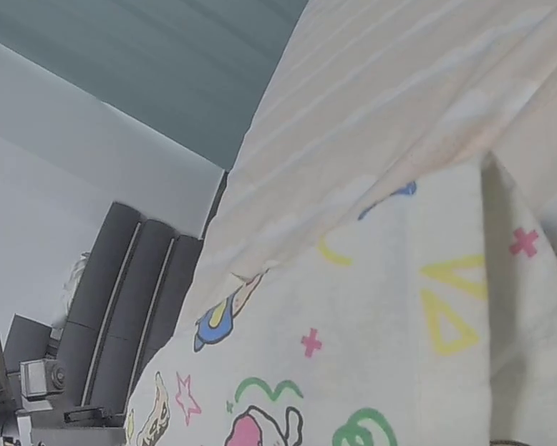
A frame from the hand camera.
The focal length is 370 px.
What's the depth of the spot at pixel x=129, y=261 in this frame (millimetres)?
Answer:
1782 mm.
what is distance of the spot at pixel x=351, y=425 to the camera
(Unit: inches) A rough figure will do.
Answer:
3 in.
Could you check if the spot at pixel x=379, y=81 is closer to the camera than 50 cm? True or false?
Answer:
True.
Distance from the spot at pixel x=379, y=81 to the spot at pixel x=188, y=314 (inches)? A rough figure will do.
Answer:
12 in.
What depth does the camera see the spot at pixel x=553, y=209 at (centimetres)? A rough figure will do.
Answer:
11 cm.
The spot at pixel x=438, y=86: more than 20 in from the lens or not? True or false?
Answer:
False.
